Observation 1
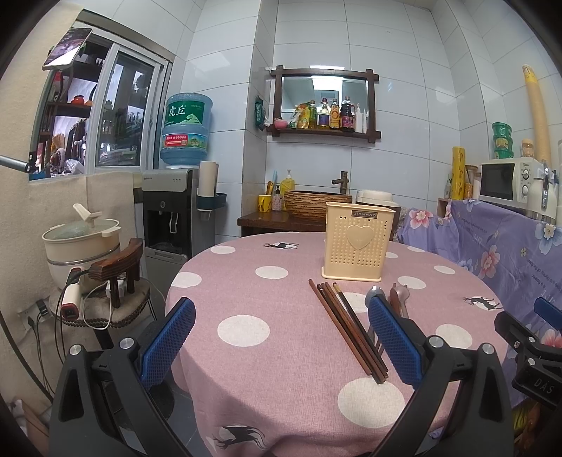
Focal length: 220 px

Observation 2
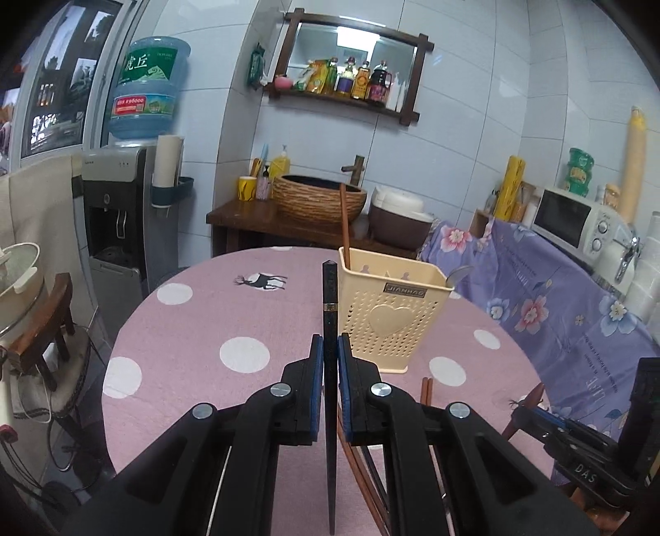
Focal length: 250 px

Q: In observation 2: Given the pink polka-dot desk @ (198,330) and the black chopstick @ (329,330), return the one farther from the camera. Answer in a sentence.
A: The pink polka-dot desk is farther.
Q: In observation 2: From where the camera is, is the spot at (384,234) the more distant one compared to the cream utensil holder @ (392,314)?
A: yes
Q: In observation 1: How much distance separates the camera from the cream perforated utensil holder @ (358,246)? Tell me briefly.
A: Looks like 41.6 cm.
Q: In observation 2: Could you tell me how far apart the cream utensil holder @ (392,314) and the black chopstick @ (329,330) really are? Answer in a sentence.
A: My estimate is 19.9 cm.
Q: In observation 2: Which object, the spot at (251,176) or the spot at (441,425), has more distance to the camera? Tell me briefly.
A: the spot at (251,176)
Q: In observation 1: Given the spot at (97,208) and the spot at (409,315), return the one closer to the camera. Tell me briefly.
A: The spot at (409,315), I think.
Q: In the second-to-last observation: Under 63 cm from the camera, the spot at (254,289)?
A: yes
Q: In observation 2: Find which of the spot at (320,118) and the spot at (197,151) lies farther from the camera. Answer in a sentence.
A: The spot at (320,118) is the farther one.
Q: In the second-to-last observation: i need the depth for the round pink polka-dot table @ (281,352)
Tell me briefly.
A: Roughly 23.2 cm from the viewpoint.
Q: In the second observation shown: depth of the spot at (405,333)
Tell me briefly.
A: About 31.5 cm.
